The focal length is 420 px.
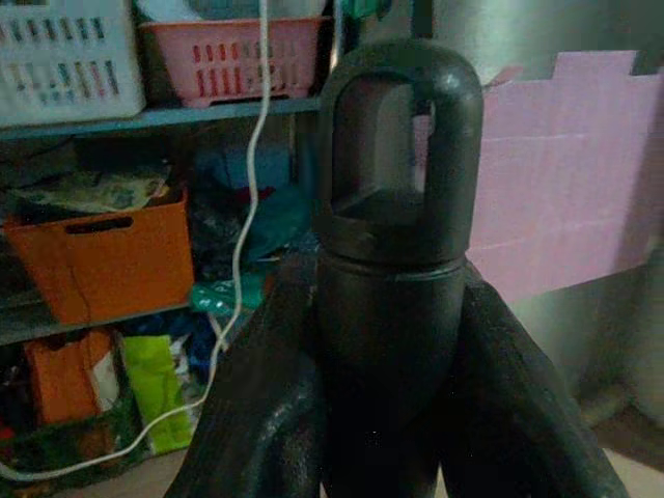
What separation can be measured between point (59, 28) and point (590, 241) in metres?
0.961

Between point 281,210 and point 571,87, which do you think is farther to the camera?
point 281,210

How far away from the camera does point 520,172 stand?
0.684 metres

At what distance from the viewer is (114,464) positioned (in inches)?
37.33

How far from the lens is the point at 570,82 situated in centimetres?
65.3

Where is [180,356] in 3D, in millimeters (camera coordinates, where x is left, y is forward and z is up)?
(332, 913, -245)

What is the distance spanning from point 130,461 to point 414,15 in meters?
1.079

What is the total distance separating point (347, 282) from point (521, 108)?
676 millimetres

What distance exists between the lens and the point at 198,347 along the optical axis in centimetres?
93.5

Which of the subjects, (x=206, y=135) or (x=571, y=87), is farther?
(x=206, y=135)

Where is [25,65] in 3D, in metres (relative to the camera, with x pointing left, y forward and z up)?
(0.423, 0.578, 0.245)

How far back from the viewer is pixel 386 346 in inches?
2.38

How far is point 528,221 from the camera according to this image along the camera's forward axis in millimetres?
736

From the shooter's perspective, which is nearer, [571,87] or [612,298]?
[571,87]

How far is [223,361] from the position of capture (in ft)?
0.206

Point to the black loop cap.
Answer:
(395, 209)

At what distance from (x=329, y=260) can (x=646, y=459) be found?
50.91 inches

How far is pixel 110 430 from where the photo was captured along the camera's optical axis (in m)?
0.890
